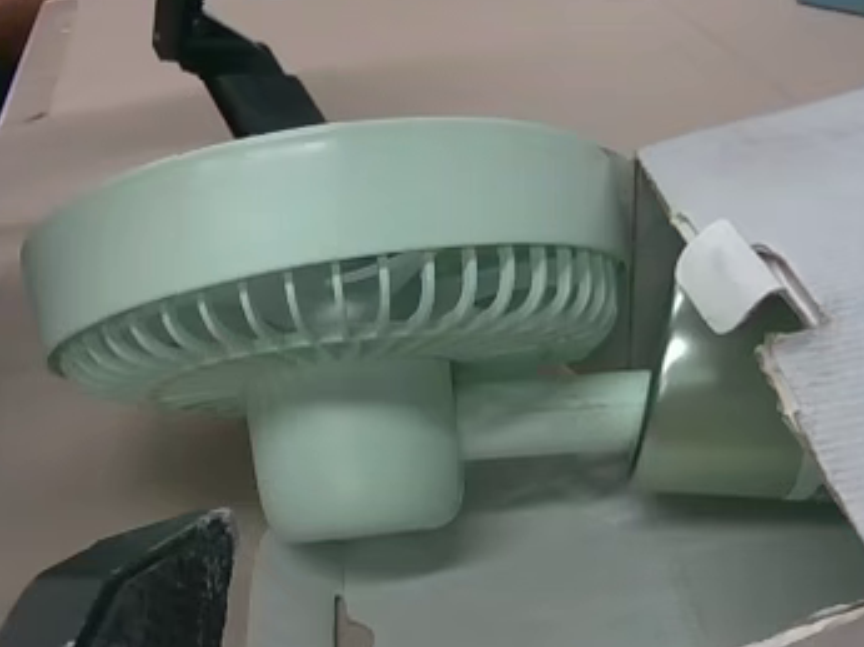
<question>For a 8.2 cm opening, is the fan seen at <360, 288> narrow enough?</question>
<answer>no</answer>
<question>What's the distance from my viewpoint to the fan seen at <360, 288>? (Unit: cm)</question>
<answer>18.2 cm</answer>
